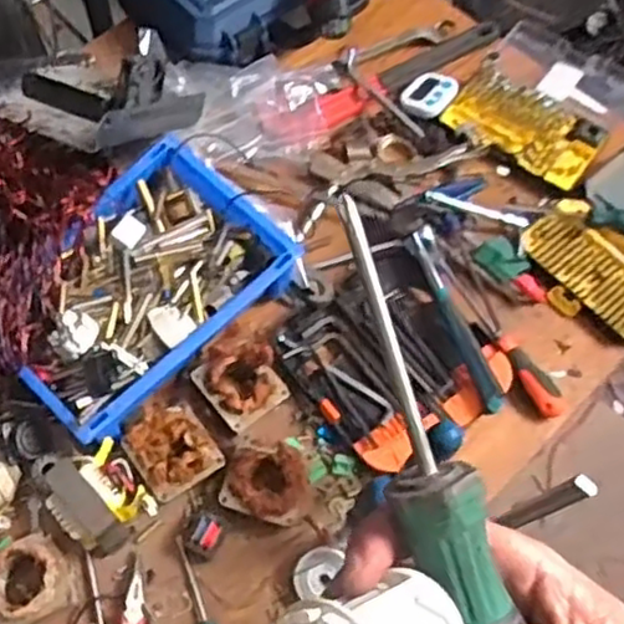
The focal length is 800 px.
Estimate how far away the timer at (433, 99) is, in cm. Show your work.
Edge pixels: (399, 95), (457, 95)
Real size: about 7.6 cm
Size in pixels = 457 - 399 = 58 px
Depth = focal length * real size / size in pixels = 800 * 7.6 / 58 = 104.8 cm
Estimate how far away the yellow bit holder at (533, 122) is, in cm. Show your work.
Edge pixels: (459, 89), (592, 163)
Real size: about 19.3 cm
Size in pixels = sqrt((592 - 459)^2 + (163 - 89)^2) = 152 px
Depth = focal length * real size / size in pixels = 800 * 19.3 / 152 = 101.6 cm
